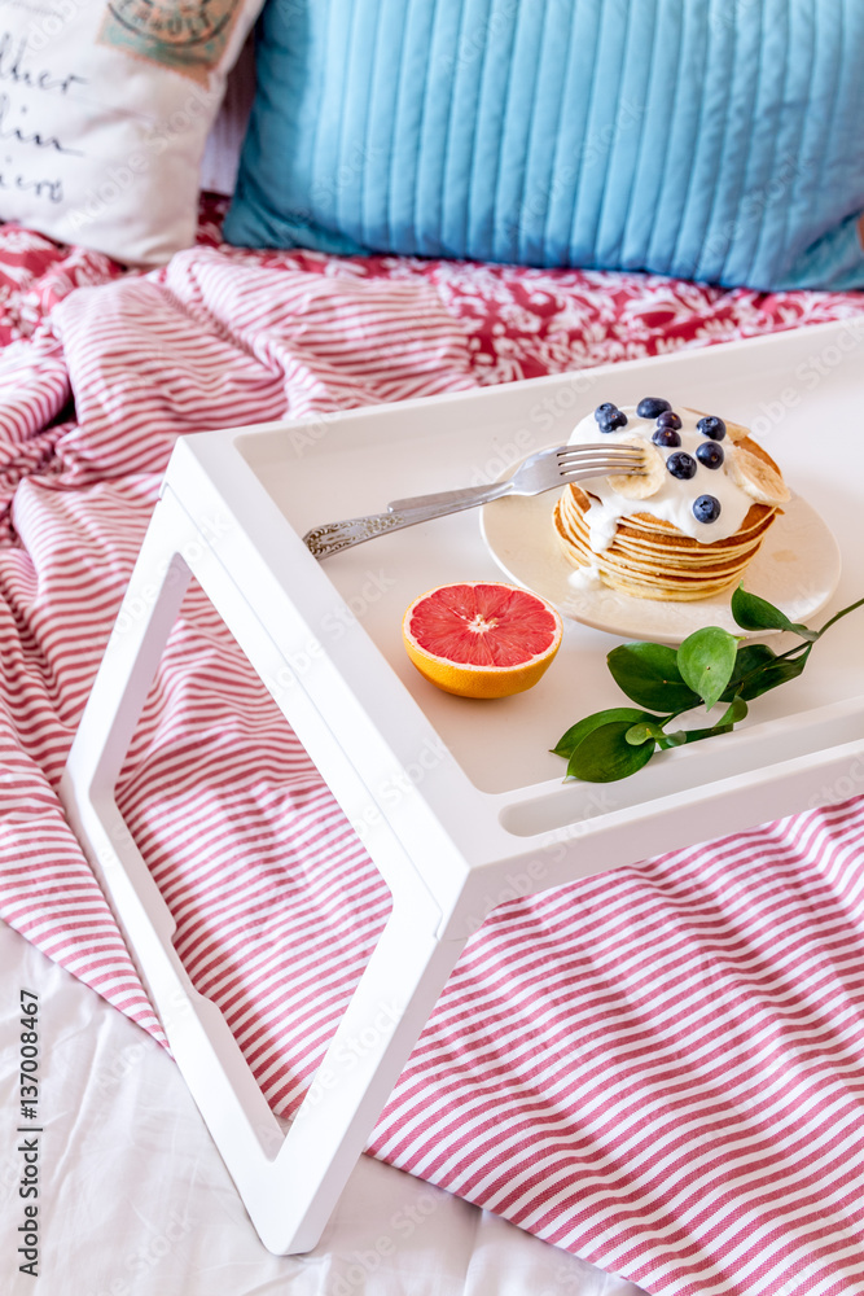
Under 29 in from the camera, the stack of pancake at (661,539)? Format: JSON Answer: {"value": false}
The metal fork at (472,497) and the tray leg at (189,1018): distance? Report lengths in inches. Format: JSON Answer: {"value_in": 13.7}
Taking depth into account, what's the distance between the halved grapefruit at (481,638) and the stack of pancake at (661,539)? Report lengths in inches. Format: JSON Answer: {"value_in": 5.1}
